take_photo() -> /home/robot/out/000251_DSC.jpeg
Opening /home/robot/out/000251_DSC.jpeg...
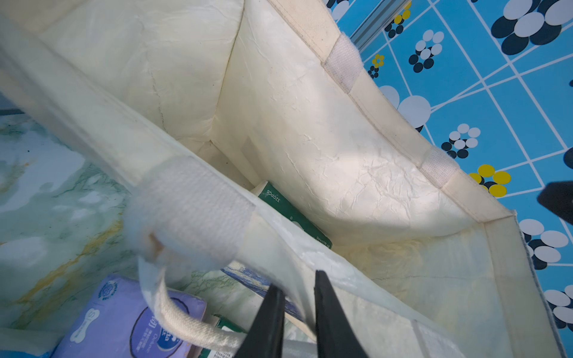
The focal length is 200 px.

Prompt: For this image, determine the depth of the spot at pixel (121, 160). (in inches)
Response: 2.8 inches

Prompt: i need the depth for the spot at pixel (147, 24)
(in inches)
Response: 5.2 inches

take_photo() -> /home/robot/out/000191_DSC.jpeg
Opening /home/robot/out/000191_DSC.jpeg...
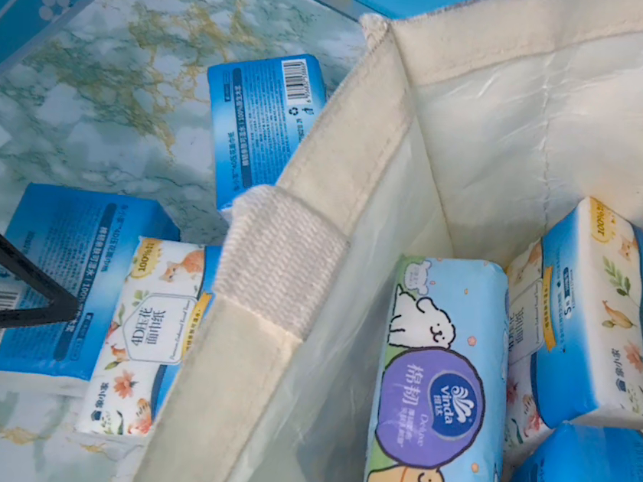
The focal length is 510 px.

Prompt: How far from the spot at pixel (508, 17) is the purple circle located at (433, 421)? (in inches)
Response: 5.3 inches

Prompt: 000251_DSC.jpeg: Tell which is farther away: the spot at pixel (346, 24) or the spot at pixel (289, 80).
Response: the spot at pixel (346, 24)

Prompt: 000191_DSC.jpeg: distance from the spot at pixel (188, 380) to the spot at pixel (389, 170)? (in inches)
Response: 3.4 inches

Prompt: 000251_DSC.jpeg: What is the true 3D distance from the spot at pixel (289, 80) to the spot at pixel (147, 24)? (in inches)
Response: 4.2 inches

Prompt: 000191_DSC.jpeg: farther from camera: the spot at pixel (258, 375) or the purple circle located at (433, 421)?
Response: the purple circle located at (433, 421)

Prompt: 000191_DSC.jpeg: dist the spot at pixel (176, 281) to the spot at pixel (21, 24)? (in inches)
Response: 16.5 inches

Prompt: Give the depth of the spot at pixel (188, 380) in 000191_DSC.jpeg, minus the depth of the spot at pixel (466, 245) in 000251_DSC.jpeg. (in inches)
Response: -3.4 inches

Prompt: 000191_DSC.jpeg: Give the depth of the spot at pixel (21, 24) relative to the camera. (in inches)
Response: 27.1 inches

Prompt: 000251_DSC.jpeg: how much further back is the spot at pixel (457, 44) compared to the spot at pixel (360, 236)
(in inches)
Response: 4.9 inches

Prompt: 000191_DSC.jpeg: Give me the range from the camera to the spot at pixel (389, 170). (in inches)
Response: 7.0 inches

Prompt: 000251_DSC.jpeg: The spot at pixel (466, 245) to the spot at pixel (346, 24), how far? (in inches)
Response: 19.8 inches

